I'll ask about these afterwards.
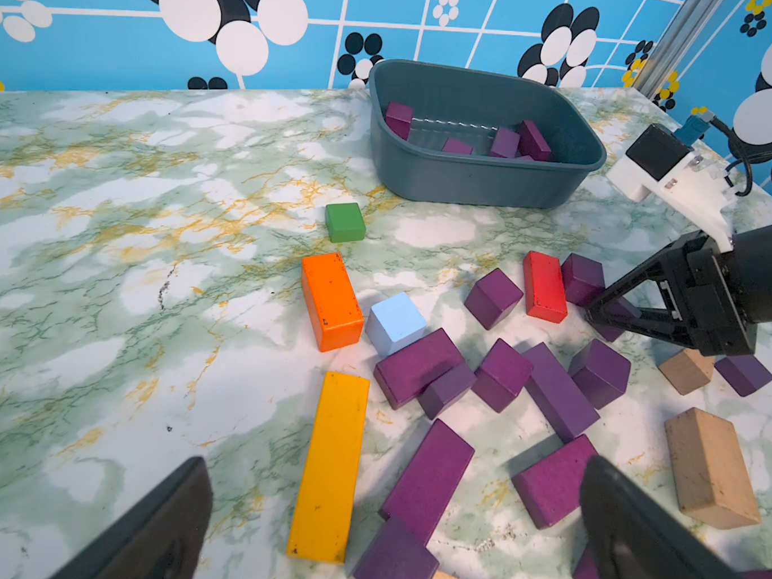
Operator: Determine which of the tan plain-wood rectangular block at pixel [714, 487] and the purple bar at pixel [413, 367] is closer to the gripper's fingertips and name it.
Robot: The purple bar
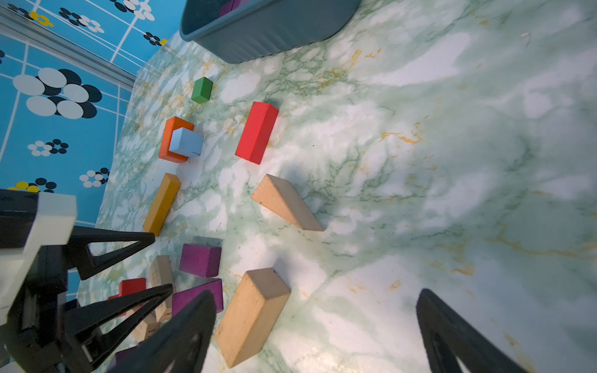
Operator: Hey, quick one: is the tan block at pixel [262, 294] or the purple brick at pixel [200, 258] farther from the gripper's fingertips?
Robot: The purple brick
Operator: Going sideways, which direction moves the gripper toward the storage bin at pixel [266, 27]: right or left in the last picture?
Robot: Left
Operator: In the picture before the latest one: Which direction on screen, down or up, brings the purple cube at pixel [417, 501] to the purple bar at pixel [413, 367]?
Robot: Up
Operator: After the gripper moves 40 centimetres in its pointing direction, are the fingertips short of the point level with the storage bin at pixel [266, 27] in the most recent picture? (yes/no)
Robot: No
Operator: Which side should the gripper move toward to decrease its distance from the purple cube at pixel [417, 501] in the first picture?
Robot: Right
